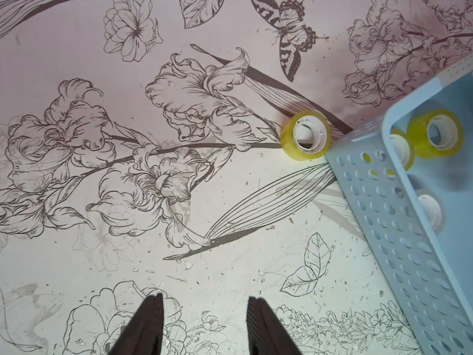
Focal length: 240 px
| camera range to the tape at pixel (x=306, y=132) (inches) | 10.0 |
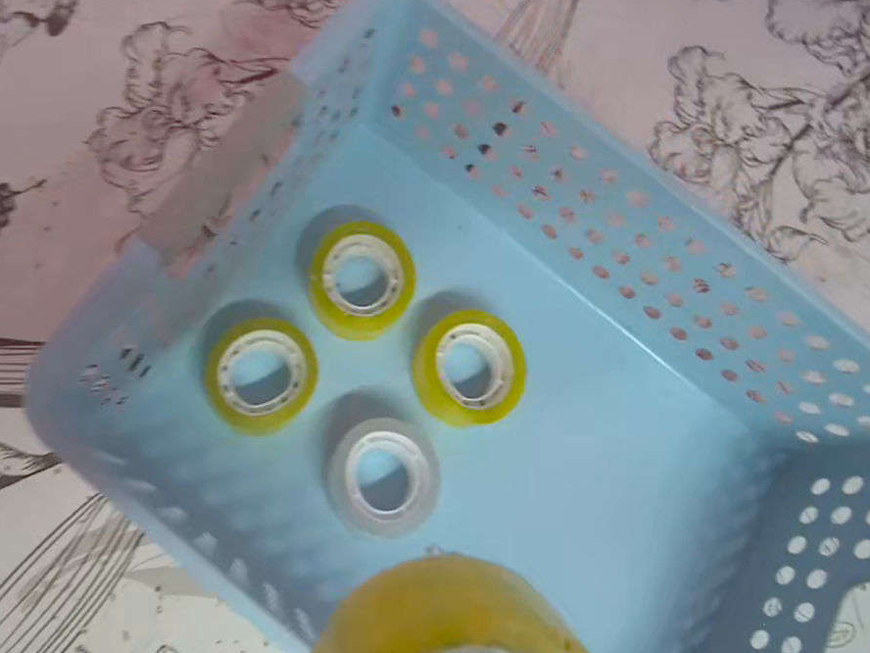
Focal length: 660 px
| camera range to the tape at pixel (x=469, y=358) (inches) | 12.2 |
